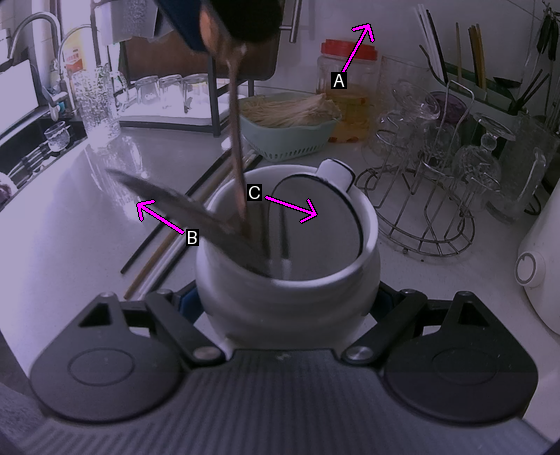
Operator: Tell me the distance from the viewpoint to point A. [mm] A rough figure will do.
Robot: 345
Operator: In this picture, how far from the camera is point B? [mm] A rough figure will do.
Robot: 283
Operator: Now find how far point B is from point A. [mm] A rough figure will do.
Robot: 461
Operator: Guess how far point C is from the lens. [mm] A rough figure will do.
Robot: 98
